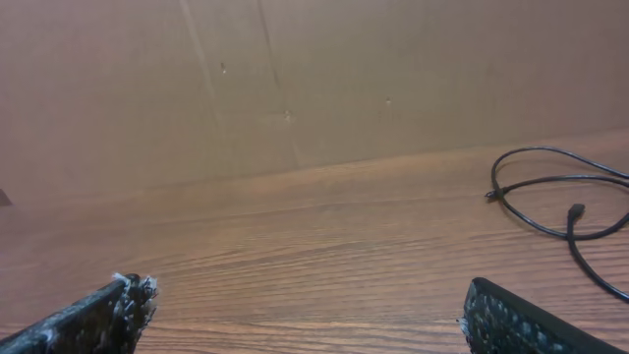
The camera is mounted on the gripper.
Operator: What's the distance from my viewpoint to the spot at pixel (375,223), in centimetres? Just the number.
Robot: 43.7
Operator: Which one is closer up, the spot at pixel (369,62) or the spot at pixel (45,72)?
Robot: spot at pixel (369,62)
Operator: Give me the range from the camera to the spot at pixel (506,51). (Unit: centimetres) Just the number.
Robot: 51.1
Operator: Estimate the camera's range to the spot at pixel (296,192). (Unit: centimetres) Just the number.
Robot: 57.4
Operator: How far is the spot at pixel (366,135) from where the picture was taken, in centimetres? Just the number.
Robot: 61.1
